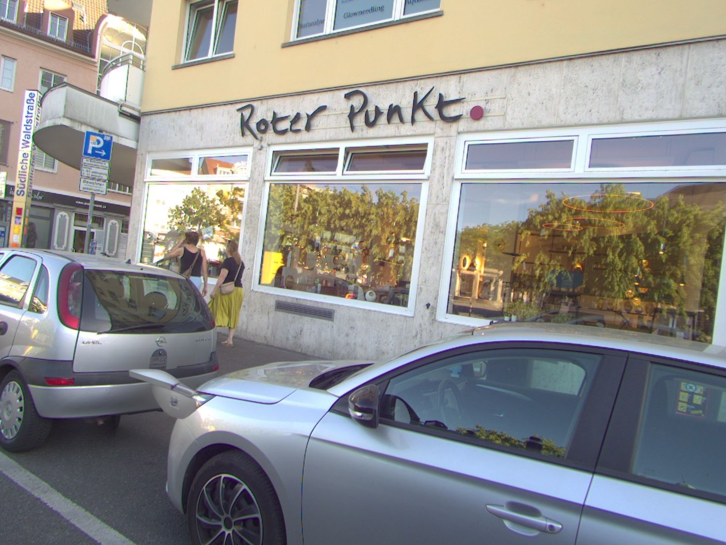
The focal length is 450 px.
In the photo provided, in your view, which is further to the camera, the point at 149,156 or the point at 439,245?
the point at 149,156

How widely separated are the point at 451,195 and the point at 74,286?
187 inches

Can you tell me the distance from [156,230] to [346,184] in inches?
197

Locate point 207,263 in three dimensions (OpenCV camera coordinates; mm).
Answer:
(-2394, -135, 6870)

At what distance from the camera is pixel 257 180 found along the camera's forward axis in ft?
27.3

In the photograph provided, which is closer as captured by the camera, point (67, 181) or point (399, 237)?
point (399, 237)

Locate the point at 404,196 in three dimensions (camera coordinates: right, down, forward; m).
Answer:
(1.18, -2.09, 12.87)

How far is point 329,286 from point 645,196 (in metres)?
6.50

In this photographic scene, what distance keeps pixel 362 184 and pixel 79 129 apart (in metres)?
6.39

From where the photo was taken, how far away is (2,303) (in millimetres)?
3748

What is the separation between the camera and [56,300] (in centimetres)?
320

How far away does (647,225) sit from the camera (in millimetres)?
12214

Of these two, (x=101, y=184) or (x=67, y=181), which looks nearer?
(x=101, y=184)

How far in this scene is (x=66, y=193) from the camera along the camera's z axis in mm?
23948

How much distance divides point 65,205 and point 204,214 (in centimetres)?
1729

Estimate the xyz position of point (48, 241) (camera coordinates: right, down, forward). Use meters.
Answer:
(-16.86, -1.61, 23.86)

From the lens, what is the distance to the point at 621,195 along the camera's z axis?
6.23 m

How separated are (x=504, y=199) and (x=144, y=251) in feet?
28.7

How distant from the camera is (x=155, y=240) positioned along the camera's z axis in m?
10.3

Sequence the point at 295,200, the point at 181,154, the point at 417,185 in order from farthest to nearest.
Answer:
the point at 295,200
the point at 181,154
the point at 417,185

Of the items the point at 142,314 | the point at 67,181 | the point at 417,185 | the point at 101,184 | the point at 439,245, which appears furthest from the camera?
the point at 67,181

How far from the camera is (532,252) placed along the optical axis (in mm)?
19012

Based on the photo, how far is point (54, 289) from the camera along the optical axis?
3.23 meters
